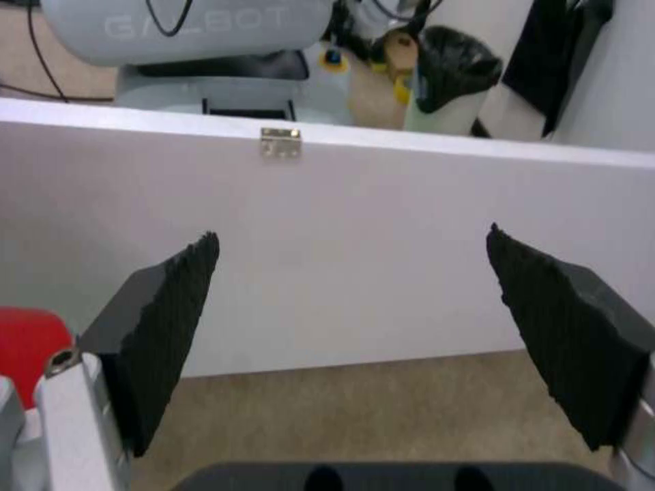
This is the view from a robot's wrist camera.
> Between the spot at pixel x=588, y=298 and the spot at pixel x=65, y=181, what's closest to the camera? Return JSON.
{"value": "spot at pixel x=588, y=298"}
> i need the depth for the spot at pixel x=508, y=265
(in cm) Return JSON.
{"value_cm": 11.3}
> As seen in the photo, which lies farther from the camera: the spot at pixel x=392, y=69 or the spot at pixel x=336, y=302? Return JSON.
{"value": "spot at pixel x=392, y=69"}
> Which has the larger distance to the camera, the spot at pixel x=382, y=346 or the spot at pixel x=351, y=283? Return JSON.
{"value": "spot at pixel x=382, y=346"}
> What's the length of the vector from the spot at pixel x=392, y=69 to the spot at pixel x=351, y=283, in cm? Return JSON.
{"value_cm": 112.7}
